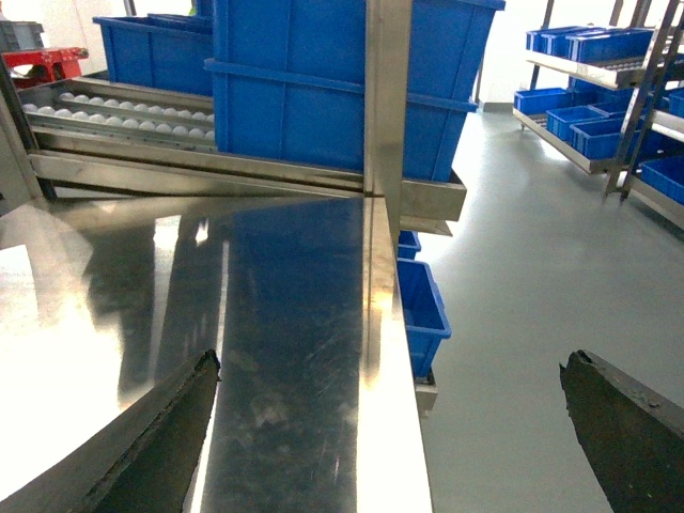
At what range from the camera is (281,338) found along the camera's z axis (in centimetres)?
42.6

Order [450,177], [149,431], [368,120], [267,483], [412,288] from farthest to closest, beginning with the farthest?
[412,288] > [450,177] > [368,120] > [267,483] > [149,431]

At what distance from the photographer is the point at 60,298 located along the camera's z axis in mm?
480

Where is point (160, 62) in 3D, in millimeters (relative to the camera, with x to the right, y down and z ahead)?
(-510, -553, 1151)

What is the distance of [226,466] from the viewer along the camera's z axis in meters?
0.304

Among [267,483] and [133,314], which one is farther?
[133,314]

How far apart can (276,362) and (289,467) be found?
11.0 centimetres

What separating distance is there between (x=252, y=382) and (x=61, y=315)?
0.239 m

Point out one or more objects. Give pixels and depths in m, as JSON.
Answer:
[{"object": "steel table", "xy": [279, 354], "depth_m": 0.406}]

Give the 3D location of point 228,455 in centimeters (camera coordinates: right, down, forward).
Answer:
(-8.9, 13.8, 31.2)

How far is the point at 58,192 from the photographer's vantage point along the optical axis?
775mm

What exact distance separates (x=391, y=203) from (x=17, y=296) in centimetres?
54.6

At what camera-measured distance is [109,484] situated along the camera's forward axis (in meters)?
0.067

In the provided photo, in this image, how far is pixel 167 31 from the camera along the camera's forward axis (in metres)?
1.109

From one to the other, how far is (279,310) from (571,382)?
1.282ft

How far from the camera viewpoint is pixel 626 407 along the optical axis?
0.253 feet

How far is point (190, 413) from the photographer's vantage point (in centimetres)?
9.0

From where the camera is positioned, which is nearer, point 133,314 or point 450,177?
point 133,314
